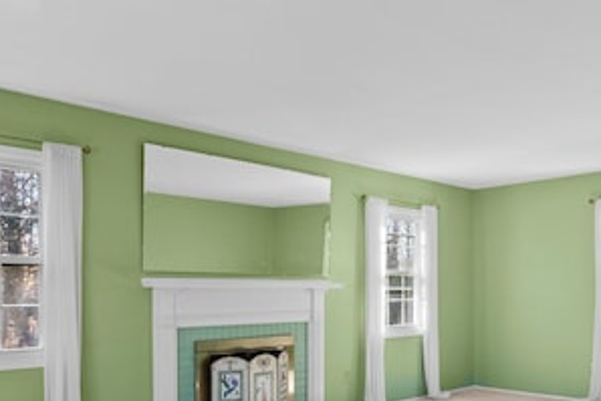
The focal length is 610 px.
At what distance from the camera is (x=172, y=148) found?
4884 mm

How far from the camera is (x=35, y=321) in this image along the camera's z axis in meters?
4.06

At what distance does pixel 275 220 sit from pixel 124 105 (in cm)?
168

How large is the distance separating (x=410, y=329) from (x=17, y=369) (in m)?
4.09

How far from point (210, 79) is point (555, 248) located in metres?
4.62

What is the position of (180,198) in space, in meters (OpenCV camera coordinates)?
(-0.92, 0.01, 4.85)

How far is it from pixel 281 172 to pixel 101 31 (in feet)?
8.31

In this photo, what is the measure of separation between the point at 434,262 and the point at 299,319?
1.99m

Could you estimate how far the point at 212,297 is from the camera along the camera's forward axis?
16.2 feet

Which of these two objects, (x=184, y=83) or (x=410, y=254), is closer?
(x=184, y=83)

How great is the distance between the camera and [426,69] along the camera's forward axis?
3.69 meters

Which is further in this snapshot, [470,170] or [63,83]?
[470,170]

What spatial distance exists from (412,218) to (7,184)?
4197mm

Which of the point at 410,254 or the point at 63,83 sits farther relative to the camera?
the point at 410,254

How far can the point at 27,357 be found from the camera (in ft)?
13.0

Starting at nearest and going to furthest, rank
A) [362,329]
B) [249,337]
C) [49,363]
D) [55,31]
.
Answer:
[55,31] < [49,363] < [249,337] < [362,329]

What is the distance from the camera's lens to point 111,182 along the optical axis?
4522 millimetres

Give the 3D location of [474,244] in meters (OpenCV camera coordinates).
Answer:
(2.19, 0.57, 7.56)

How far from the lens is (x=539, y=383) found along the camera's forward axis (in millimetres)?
6701

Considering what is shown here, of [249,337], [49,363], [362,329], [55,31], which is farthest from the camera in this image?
[362,329]

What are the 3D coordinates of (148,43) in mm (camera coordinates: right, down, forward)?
(-789, -801, 3418)

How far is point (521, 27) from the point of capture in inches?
122

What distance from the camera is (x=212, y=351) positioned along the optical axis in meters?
4.88
